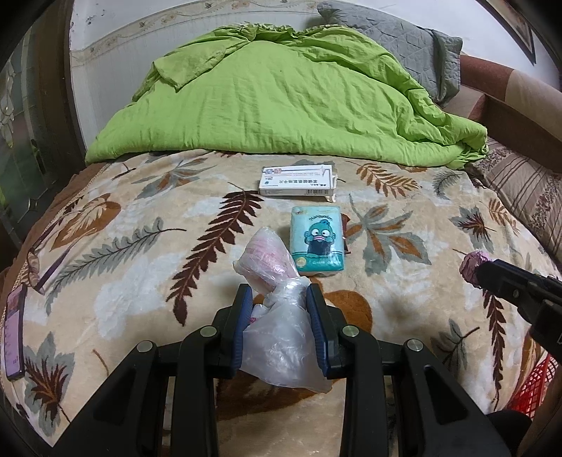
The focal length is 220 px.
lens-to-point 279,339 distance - 3 in.
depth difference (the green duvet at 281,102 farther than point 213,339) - 16 in.
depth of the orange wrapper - Not in frame.
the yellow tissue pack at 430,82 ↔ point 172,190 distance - Not in view.
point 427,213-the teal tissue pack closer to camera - The teal tissue pack.
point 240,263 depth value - 5 in.
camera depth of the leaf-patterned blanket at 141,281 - 8 in.
